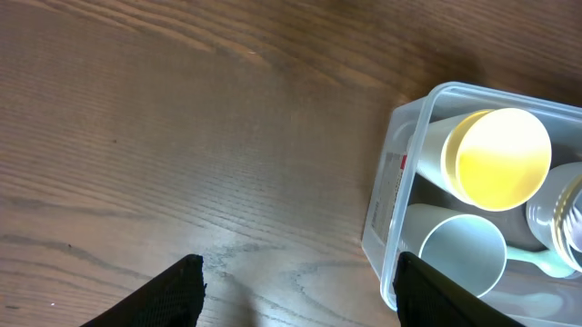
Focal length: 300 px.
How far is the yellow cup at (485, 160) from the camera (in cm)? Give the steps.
Actual size ~ 7.9 cm
Opposite edges: (444, 164), (550, 155)
Size in pixels = sqrt((550 - 444)**2 + (164 - 155)**2) = 106 px
Depth = focal length * actual size / size in pixels = 300 * 7.9 / 106 = 22.4 cm
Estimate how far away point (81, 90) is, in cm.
29.4
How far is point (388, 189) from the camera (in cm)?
26.7
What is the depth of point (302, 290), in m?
0.33
